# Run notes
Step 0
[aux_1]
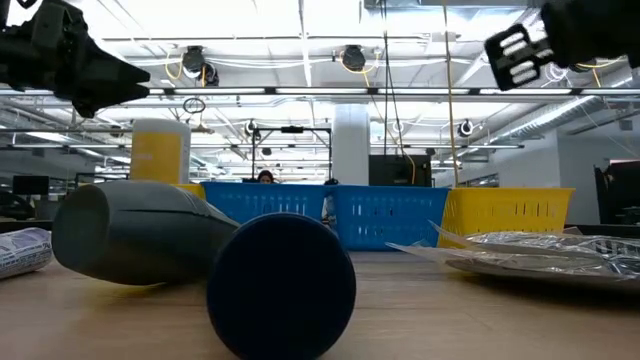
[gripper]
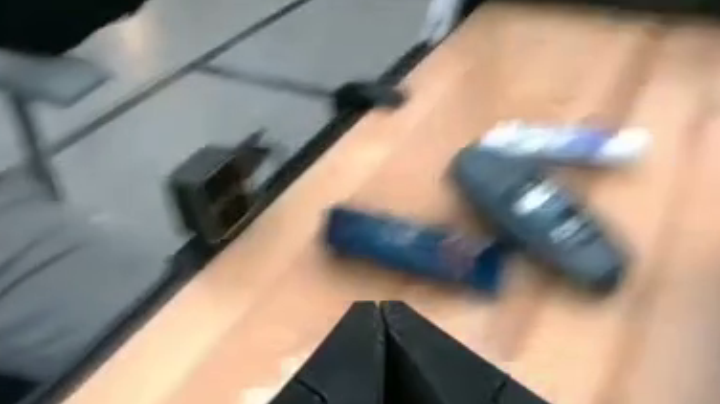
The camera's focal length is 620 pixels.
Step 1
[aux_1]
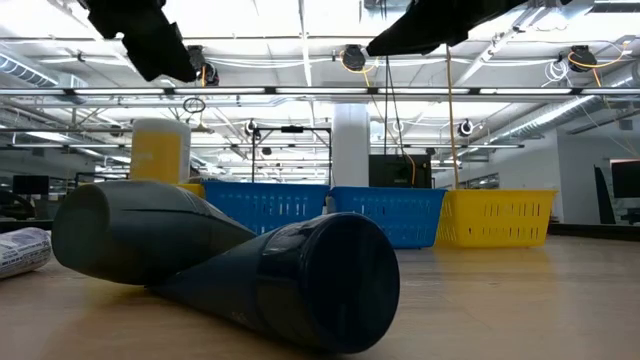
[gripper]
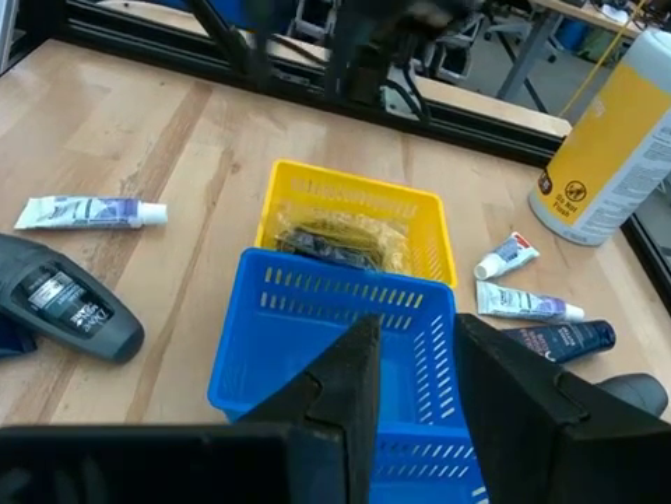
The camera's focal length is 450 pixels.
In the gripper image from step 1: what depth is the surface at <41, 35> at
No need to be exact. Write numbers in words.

Fifty-three centimetres.

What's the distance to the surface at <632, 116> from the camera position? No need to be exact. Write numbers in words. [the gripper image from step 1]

Forty-one centimetres.

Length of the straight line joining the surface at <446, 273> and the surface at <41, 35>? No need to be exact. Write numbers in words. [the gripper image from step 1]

Fifty-two centimetres.

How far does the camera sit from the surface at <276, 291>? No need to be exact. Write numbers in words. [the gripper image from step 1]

Thirty-three centimetres.

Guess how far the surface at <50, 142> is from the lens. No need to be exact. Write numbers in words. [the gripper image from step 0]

Two hundred twenty-five centimetres.

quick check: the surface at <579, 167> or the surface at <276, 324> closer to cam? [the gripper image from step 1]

The surface at <276, 324>.

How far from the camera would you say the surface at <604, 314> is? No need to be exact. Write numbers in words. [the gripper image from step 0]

Thirty-two centimetres.

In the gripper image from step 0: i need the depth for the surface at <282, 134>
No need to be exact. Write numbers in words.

Two hundred eighteen centimetres.

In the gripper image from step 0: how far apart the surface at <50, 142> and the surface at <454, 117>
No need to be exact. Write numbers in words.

Two hundred seventeen centimetres.

